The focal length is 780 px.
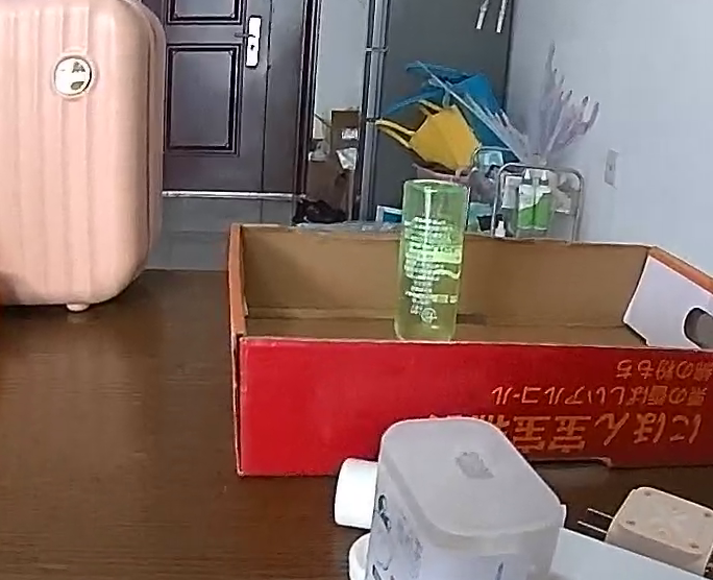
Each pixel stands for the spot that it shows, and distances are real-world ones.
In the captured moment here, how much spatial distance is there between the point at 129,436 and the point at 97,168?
219mm

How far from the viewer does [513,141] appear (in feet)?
7.961

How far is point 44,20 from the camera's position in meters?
0.483

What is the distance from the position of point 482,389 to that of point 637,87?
169.3 centimetres

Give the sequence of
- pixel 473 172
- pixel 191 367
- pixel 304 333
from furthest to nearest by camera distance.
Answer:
pixel 473 172 > pixel 304 333 > pixel 191 367

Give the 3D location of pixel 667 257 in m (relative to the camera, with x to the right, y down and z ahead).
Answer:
(0.242, -0.032, 0.579)

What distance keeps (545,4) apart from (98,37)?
2.427 m

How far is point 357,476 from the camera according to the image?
1.052 feet

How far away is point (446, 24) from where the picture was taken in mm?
3024

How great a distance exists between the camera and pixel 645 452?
389 millimetres

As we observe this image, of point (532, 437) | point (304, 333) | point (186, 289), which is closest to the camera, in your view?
point (532, 437)

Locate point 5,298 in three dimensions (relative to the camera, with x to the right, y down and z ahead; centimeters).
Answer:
(-26.2, -0.1, 54.5)

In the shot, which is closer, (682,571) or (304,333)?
(682,571)

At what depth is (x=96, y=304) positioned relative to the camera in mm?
579

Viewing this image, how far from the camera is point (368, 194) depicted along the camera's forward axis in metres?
3.242

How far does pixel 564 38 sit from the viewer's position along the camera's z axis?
2.390 metres

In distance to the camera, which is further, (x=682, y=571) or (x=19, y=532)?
(x=19, y=532)

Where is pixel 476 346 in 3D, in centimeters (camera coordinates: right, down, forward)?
(5.4, 2.5, 35.1)

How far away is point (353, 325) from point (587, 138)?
178.3cm

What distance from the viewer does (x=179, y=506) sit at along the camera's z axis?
333mm

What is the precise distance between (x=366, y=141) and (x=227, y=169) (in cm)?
188.9

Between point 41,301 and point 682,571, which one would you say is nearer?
point 682,571

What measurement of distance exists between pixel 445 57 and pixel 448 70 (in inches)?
6.39
